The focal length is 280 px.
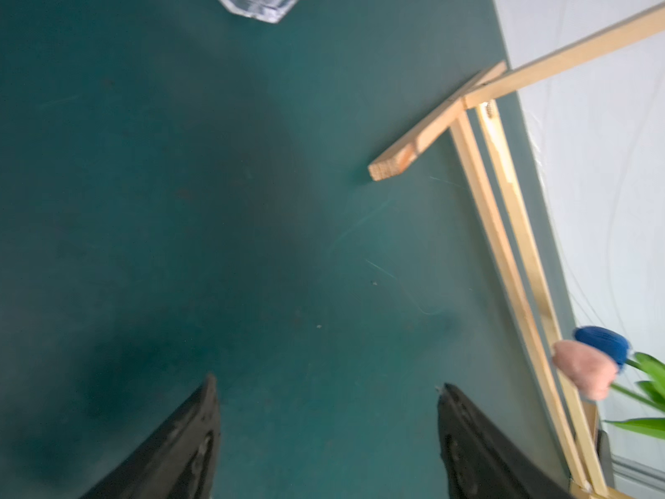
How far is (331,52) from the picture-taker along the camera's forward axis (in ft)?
0.597

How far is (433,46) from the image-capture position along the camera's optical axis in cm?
26.3

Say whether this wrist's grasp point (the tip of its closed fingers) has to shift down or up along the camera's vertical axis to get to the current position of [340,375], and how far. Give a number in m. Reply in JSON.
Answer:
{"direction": "down", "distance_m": 0.023}

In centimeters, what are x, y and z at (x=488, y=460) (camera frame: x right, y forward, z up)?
(3.8, 6.9, -4.8)

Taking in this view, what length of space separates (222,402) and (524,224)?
295 millimetres

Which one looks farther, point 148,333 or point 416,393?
point 416,393

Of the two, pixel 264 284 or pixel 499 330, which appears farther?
pixel 499 330

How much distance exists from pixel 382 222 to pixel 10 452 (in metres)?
0.196

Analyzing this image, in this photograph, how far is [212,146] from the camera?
0.433ft

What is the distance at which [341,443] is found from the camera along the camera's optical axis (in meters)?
0.170

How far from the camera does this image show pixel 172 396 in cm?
11.7

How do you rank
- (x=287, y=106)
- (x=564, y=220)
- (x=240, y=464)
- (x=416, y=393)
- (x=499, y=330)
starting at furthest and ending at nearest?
1. (x=564, y=220)
2. (x=499, y=330)
3. (x=416, y=393)
4. (x=287, y=106)
5. (x=240, y=464)

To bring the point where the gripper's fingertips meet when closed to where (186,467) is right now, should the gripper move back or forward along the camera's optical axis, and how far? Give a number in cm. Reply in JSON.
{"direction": "back", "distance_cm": 2.3}

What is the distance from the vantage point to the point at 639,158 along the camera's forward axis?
39.4 centimetres

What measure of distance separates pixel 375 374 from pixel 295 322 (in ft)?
0.242

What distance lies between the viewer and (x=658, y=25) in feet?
0.499

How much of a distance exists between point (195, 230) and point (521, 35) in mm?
502

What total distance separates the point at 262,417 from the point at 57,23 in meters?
0.174

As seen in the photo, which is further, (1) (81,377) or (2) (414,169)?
(2) (414,169)

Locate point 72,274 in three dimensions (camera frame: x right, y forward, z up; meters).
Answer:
(-0.093, 0.100, -0.008)

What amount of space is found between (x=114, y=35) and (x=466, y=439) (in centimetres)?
18.3

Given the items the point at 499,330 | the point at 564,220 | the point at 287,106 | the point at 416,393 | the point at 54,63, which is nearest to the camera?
the point at 54,63

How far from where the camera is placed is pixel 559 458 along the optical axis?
1.370ft

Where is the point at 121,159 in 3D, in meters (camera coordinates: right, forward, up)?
(-0.084, 0.110, 0.034)

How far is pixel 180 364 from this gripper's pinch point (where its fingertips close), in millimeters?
68

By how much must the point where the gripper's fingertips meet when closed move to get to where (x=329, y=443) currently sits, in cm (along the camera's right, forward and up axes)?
(-0.1, 6.8, -5.7)

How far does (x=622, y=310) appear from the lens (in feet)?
1.694
